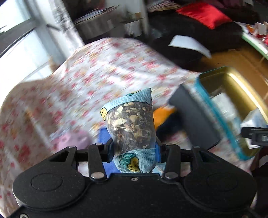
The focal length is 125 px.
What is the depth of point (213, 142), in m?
0.20
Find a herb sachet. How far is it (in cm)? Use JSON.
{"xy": [132, 127], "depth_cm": 12.1}
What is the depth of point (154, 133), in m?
0.13
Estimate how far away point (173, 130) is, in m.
0.27
